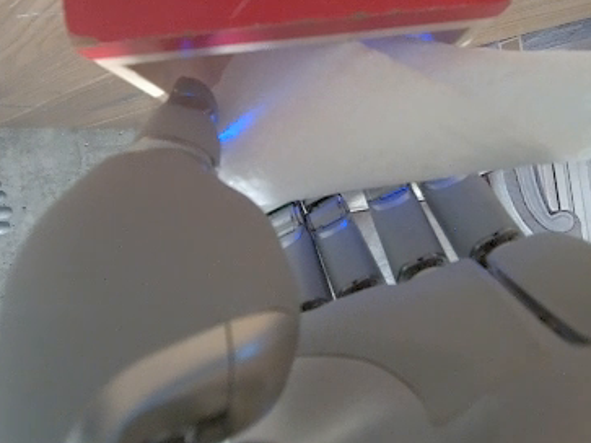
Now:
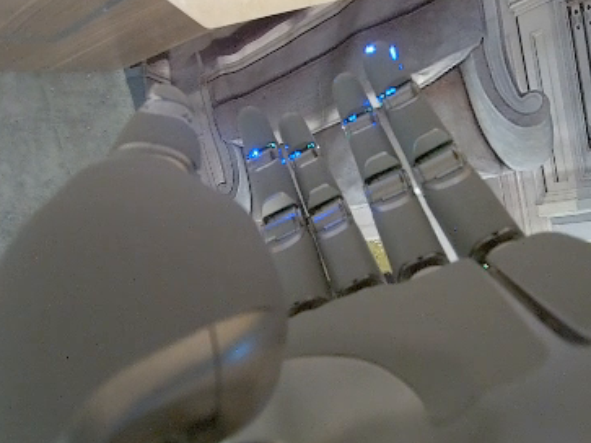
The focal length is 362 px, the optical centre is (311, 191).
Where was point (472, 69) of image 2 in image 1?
[501, 180]
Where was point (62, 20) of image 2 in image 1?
[104, 98]
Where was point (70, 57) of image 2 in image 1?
[107, 120]
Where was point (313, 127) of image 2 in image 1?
hidden
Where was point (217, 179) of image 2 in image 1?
hidden
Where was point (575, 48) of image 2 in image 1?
out of view
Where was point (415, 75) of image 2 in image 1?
hidden
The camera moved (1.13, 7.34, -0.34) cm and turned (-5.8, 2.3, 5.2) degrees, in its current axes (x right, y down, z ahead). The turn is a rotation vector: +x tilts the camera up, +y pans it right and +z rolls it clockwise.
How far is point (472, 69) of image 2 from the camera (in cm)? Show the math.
In image 1: (501, 180)
Lens distortion: small, but non-square pixels can throw off triangulation
Depth ≈ 53.7 cm
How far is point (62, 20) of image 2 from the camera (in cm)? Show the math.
In image 1: (104, 98)
Lens distortion: small, but non-square pixels can throw off triangulation
Depth ≈ 51.8 cm
